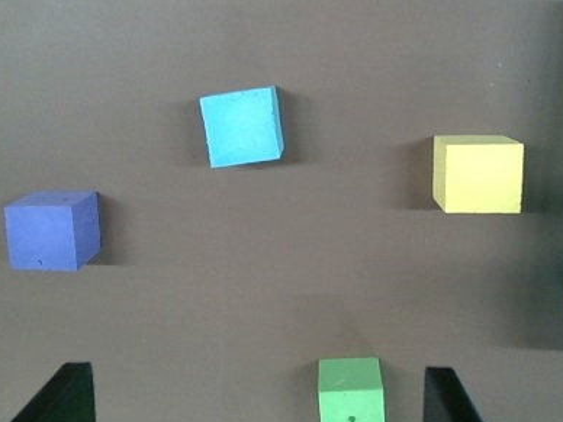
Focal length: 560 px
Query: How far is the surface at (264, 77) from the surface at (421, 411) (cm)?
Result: 37.8 cm
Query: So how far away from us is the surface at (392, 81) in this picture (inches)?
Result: Approximately 20.1 in.
